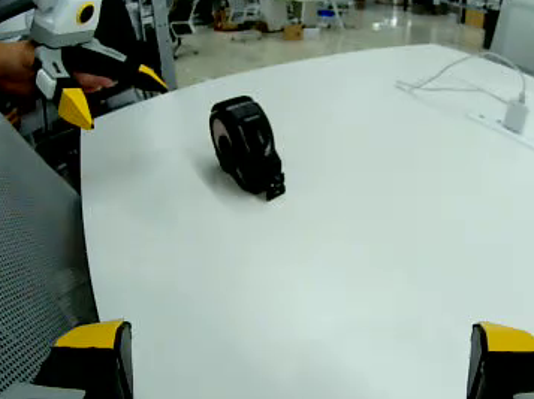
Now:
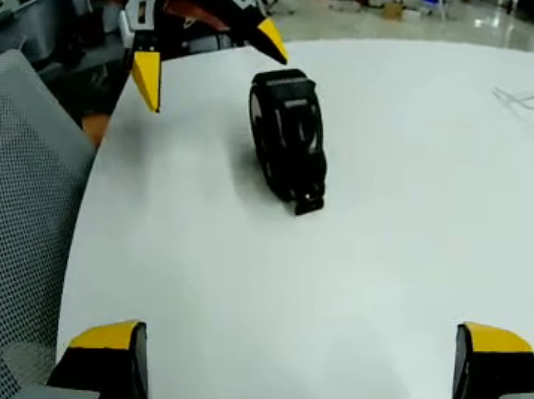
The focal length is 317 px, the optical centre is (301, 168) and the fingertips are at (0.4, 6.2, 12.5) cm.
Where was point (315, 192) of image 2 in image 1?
[277, 181]
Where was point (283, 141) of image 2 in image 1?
[248, 147]
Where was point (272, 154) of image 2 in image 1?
[239, 161]
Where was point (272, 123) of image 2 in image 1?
[237, 136]
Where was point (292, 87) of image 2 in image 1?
[247, 108]
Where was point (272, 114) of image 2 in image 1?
[236, 129]
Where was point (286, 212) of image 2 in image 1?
[258, 201]
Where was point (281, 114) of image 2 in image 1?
[243, 128]
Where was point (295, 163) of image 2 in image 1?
[257, 164]
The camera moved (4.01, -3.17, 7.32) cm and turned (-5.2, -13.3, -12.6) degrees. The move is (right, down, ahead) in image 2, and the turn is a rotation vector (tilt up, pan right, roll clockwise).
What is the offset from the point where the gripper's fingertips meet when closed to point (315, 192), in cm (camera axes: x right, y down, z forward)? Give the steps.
Match in image 1: (277, 181)
Lens distortion: small
With the camera's turn undone = (277, 181) rotated by (5.2, 13.3, 12.6) degrees = (351, 155)
Shift in y = 155 − 192 = -37 px
Pixels from centre = 155 − 168 = -13 px
Depth = (focal length × move down − pixels from centre × move ahead) / shift = (317 × (-3.17) − (-13) × 7.32) / (-37) = (-1004.89 − (-95.16)) / (-37) = -909.73 / (-37) = 24.6 cm
Right of the camera = (x − centre x) × depth / focal length = (315 − 301) × 24.6 / 317 = 1.1 cm
Down from the camera = (y − centre y) × depth / focal length = (192 − 168) × 24.6 / 317 = 1.9 cm
Offset = (right, down, depth) − fingertips = (1.1, 1.9, 24.6) − (0.4, 6.2, 12.5) = (0.7, -4.3, 12.1) cm
Between the fingers? no
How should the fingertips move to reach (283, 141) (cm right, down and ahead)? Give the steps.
Match in image 1: (248, 147)
Lens distortion: small
With the camera's turn undone = (248, 147) rotated by (5.2, 13.3, 12.6) degrees = (330, 115)
Shift in x = 330 − 283 = 47 px
Pixels from centre = 330 − 301 = 29 px
Depth = (focal length × move right − pixels from centre × move ahead) / shift = (317 × 4.01 − 29 × 7.32) / 47 = (1271.17 − 212.28) / 47 = 1058.89 / 47 = 22.5 cm
Right of the camera = (x − centre x) × depth / focal length = (283 − 301) × 22.5 / 317 = -1.3 cm
Down from the camera = (y − centre y) × depth / focal length = (141 − 168) × 22.5 / 317 = -1.9 cm
Offset = (right, down, depth) − fingertips = (-1.3, -1.9, 22.5) − (0.4, 6.2, 12.5) = (-1.7, -8.1, 10.0) cm
Between the fingers? no
